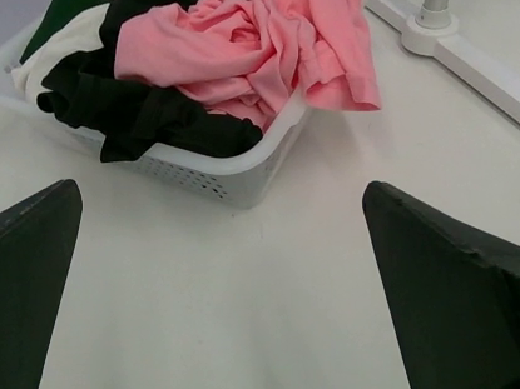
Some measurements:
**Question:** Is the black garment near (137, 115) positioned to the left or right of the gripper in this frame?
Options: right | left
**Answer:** left

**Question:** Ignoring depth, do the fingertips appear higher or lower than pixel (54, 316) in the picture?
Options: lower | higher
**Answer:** higher

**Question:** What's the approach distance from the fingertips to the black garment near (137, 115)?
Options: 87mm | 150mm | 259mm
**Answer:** 150mm

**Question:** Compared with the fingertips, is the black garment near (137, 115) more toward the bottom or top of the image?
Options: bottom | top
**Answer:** top

